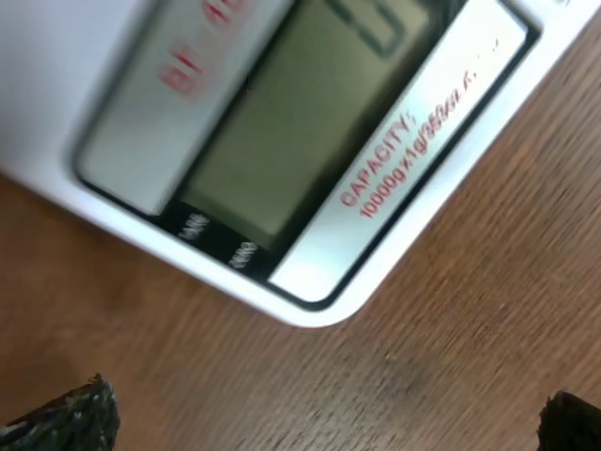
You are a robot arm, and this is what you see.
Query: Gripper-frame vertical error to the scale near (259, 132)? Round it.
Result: up by 0.06 metres
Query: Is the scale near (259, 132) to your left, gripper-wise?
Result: yes
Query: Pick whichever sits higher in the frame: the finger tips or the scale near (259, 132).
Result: the scale near (259, 132)
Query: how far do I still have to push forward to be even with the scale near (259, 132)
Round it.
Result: 0.01 metres
